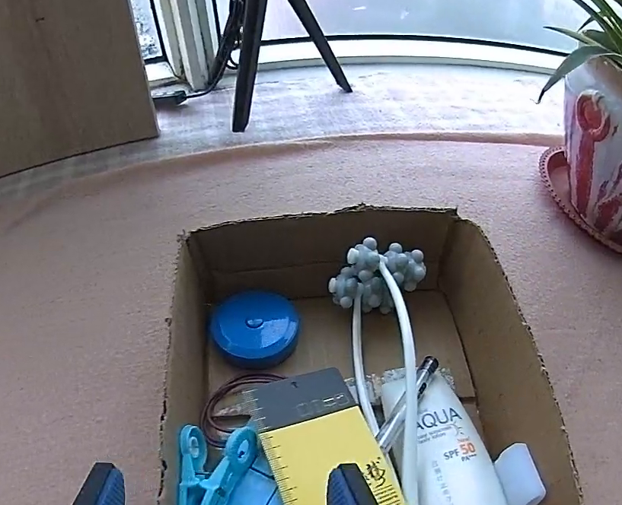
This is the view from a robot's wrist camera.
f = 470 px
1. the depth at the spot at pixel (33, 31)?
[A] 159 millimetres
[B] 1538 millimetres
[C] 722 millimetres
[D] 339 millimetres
D
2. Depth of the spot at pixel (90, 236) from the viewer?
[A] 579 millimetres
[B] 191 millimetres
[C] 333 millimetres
C
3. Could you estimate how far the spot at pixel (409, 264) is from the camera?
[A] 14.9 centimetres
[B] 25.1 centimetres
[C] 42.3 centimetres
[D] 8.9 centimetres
B
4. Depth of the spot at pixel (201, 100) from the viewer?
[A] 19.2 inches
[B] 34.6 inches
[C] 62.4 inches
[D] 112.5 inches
A
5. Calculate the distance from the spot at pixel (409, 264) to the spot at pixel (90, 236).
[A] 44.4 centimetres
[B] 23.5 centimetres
B
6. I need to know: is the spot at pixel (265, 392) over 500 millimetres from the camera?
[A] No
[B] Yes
A
